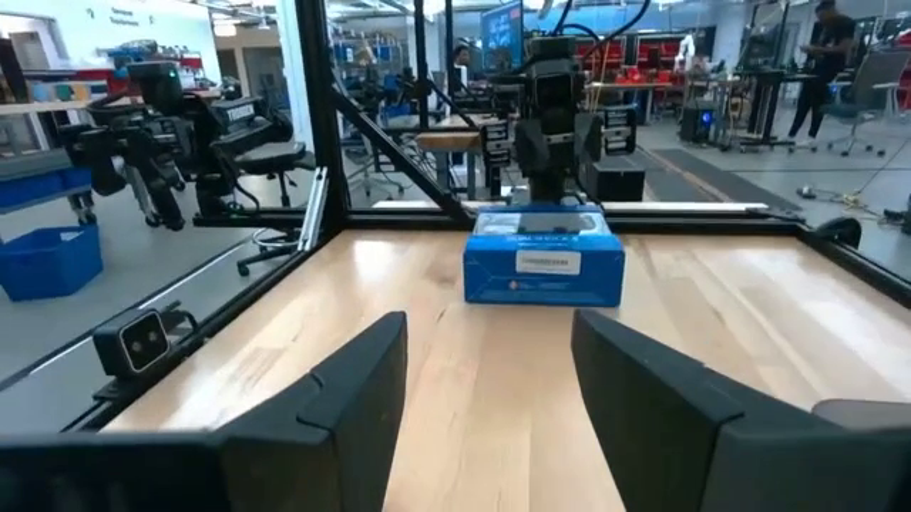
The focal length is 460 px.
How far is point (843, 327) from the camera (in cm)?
44.2
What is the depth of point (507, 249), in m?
0.501
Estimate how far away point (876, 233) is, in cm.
309.7
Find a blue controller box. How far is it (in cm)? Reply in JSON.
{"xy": [543, 258], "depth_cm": 49.7}
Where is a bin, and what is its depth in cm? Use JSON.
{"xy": [51, 258], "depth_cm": 276.4}
